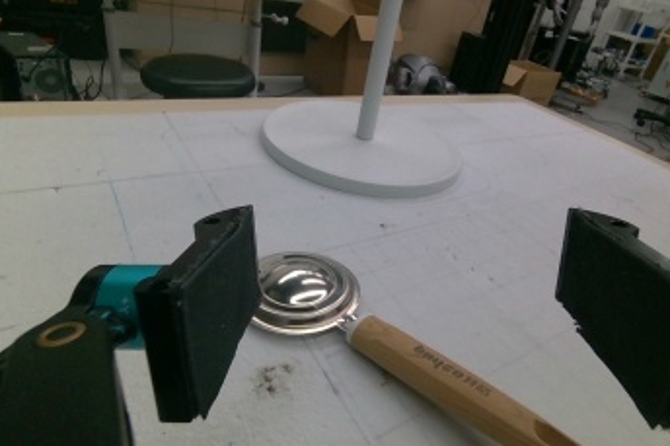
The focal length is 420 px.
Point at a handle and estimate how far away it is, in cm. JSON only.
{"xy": [443, 371], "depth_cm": 19.7}
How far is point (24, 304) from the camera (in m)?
0.210
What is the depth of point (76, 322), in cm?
6.2
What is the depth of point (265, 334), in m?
0.223
